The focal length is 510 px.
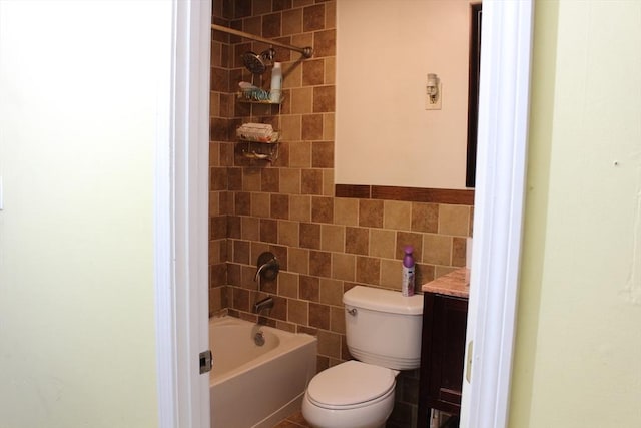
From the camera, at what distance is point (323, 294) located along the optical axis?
2812 millimetres

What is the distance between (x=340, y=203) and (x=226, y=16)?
1357 millimetres

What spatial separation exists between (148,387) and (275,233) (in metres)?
1.75

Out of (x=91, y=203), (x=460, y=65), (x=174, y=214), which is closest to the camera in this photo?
(x=174, y=214)

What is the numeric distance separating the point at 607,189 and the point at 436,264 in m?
1.76

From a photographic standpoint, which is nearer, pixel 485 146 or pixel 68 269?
pixel 485 146

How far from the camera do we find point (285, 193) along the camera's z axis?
9.52 feet

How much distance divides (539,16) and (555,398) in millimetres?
569

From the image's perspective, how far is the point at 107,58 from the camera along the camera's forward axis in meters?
1.27

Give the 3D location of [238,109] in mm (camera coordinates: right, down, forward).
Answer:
(-494, -630, 3066)

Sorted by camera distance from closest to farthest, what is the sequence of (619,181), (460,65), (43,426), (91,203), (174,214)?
(619,181) < (174,214) < (91,203) < (43,426) < (460,65)

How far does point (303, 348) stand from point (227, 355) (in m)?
0.51

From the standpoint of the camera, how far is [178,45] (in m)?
1.10

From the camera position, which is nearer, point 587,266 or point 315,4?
point 587,266

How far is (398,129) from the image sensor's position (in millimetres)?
2496

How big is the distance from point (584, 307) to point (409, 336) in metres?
1.63

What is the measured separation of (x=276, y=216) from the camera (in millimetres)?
2957

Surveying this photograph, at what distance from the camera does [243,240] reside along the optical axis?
3.12 metres

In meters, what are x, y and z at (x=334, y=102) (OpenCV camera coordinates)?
(0.07, -0.58, 2.67)

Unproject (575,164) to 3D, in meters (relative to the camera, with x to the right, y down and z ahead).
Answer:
(0.37, -0.07, 0.73)

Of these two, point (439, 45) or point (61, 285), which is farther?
point (439, 45)

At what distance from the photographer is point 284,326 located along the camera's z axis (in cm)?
300

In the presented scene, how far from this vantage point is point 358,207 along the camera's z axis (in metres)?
2.64
